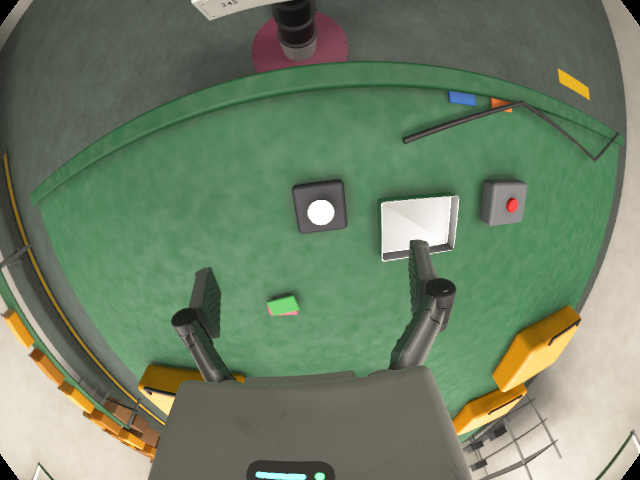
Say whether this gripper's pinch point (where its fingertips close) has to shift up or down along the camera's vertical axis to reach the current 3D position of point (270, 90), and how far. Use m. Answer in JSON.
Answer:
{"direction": "up", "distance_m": 0.333}

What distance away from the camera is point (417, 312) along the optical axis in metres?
0.089

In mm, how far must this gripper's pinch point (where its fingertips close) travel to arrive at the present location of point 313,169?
411

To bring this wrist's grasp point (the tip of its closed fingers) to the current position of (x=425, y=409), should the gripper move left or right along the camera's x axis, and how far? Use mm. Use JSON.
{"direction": "right", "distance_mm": 32}

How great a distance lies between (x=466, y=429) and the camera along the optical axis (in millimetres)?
1141

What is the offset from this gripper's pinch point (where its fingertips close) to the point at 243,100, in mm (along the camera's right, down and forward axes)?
(-157, -319, 260)

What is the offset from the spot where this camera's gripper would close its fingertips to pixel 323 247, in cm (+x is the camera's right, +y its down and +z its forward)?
(1.6, 0.0, 45.2)

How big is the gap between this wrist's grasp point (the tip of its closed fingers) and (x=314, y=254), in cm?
46.1

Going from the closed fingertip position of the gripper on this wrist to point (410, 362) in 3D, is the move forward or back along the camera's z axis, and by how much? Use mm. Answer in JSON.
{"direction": "back", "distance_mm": 83}

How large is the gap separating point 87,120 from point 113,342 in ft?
5.729

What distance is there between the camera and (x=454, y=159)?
0.515 metres

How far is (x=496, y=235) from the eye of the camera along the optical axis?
61.4 centimetres

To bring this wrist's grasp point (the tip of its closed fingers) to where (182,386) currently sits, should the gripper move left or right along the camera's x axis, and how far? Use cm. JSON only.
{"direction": "left", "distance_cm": 3.5}

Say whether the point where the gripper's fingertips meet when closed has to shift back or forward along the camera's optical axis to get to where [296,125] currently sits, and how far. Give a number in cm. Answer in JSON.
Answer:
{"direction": "forward", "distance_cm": 32.2}

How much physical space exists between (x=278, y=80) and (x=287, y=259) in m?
0.444

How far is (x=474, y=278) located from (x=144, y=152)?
3.626 feet

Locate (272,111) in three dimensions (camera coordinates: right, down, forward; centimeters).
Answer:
(-10.7, -29.0, 46.2)

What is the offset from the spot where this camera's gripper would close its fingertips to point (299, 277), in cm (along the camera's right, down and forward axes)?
(-5.1, 8.6, 49.0)

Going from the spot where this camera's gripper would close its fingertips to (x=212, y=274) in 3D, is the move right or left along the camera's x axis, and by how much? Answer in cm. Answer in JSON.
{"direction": "left", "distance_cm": 7.0}

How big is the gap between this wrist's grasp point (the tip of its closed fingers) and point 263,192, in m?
0.428
